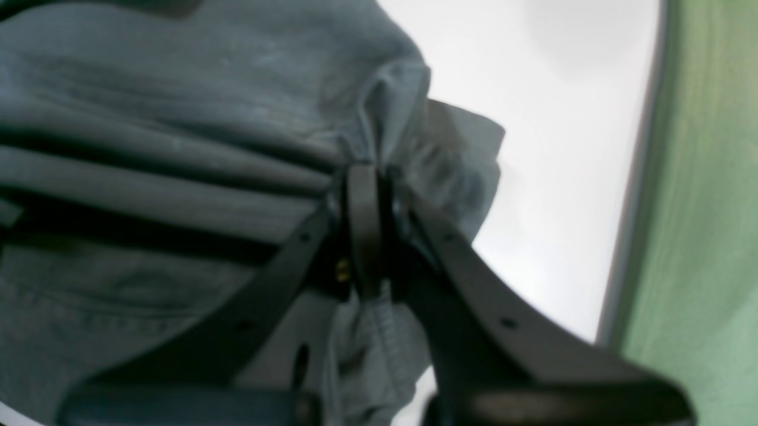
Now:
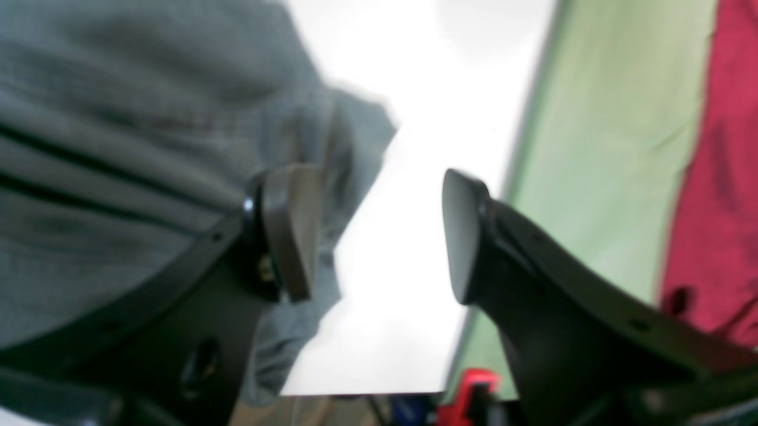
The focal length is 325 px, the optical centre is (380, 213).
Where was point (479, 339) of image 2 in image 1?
hidden
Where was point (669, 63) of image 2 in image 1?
out of view
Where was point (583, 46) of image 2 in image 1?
[719, 29]
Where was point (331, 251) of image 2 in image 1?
hidden
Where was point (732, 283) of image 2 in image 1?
out of view
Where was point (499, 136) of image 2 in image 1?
[616, 149]
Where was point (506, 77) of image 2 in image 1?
[619, 77]
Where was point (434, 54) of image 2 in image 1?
[528, 60]
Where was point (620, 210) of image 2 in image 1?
out of view
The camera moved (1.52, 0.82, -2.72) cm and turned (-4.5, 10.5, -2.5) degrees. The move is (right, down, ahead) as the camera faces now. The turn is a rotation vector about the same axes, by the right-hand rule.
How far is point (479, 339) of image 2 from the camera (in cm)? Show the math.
In image 1: hidden, so can't triangulate
Depth ≈ 23.7 cm
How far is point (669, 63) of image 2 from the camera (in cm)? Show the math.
In image 1: out of view, so can't triangulate
Depth ≈ 25.5 cm
